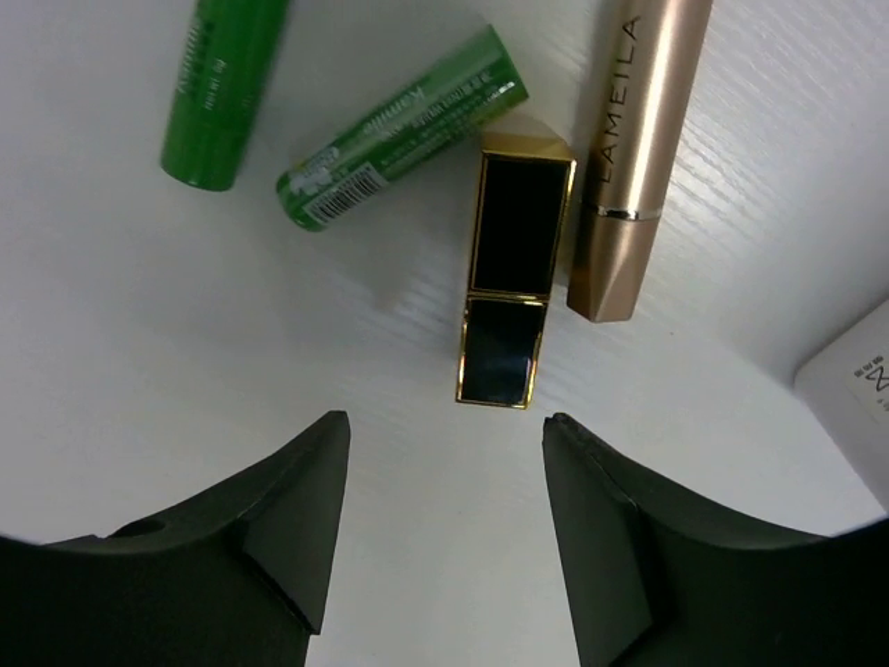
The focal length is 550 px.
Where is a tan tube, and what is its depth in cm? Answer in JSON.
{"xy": [632, 153], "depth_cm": 12.8}
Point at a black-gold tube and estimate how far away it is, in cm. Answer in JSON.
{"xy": [514, 271], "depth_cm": 14.2}
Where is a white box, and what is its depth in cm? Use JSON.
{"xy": [861, 375], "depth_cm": 15.6}
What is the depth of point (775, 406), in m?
0.18
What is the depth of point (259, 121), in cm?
14.5
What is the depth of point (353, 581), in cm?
24.9
